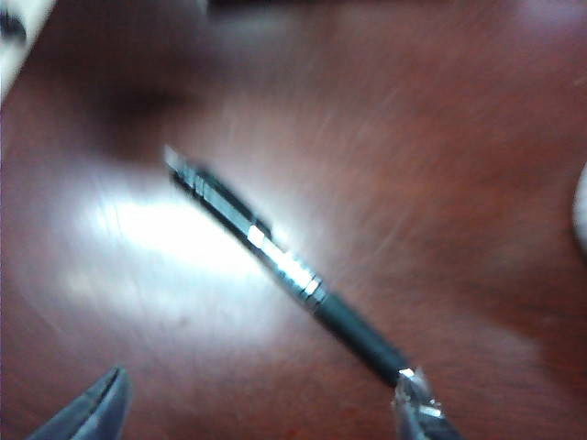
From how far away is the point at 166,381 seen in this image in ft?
0.520

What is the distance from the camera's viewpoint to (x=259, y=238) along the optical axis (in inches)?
6.98

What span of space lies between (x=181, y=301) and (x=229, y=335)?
0.024 m

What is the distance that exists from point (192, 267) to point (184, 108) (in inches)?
3.04

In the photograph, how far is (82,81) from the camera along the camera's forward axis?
200 mm

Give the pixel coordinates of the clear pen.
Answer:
[284,267]

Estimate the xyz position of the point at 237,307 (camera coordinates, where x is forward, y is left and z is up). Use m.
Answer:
(0.168, 0.025, -0.036)

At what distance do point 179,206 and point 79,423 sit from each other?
11.2cm

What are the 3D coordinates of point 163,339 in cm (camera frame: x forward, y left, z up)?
(16.3, 5.3, -4.7)

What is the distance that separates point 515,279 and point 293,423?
11.0cm

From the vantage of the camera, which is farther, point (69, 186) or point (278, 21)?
point (278, 21)

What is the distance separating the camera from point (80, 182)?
0.183m

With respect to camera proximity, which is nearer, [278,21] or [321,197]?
[321,197]

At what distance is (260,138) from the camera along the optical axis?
0.195 m

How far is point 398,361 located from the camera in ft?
0.532

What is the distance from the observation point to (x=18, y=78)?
0.651 feet

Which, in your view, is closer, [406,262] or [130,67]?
[406,262]

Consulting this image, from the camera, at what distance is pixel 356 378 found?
6.39 inches
